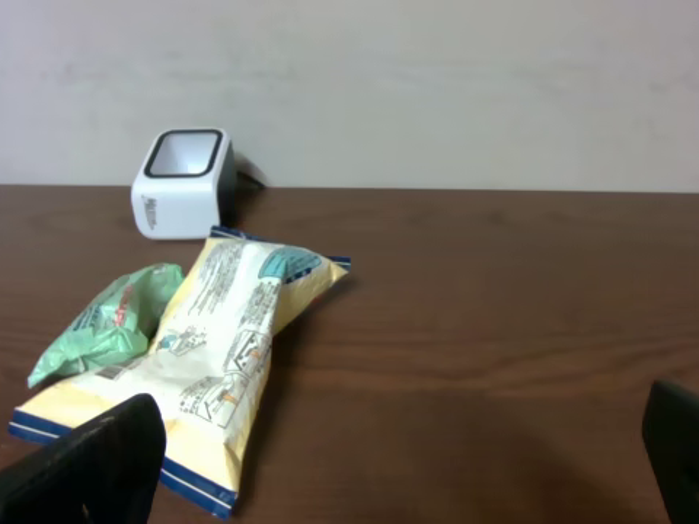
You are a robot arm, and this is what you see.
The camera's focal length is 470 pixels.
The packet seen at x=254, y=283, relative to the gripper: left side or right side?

left

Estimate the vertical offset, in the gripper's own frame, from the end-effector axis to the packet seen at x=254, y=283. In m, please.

down 0.079

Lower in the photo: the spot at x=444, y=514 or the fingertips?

the spot at x=444, y=514

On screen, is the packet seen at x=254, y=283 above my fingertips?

yes

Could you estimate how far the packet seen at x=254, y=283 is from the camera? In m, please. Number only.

0.328

